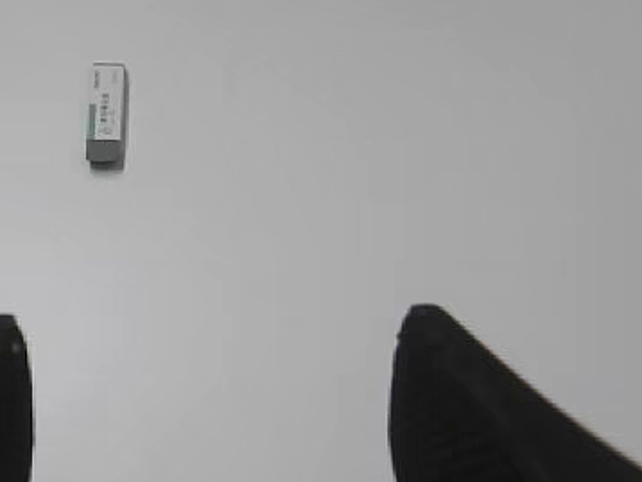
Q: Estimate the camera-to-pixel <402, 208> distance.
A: 15.7 inches
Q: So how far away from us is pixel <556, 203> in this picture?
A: 16.2 inches
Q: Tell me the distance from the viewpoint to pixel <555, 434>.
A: 3.6 inches
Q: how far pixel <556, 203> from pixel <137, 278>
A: 7.6 inches
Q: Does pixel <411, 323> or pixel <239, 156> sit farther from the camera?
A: pixel <239, 156>
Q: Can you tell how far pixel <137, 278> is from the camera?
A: 14.3 inches
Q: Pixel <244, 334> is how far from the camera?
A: 14.1 inches
